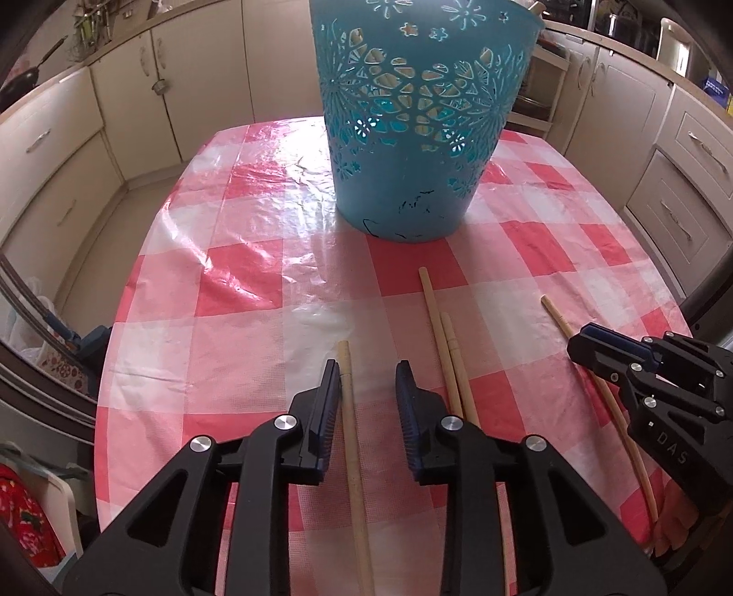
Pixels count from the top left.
Tell me: the teal cut-out basket at (412, 138) or the spot at (537, 115), which is nearer the camera?
The teal cut-out basket at (412, 138)
Say which is nearer to the lens: the wooden chopstick at (351, 436) or the red-and-white checked table at (257, 275).
The wooden chopstick
From where this photo was taken, how far away is the spot at (218, 338) (cm)? Round it. Write numbers in words.
Fourteen centimetres
What is the true 3D distance from the wooden chopstick at (351, 436) to the red-and-white checked table at (257, 275) (cm)? Round it. Write numbers in words.
Eleven centimetres
What's the range from the camera to the spot at (514, 237) (cm)? Round it. Write numbers in words.
Twenty centimetres
The spot at (504, 234) and the spot at (385, 366): which of them is farther from the lens?
The spot at (504, 234)
please estimate depth for the spot at (344, 281)
In cm, please. Round it. Write numbers in words.
Sixteen centimetres
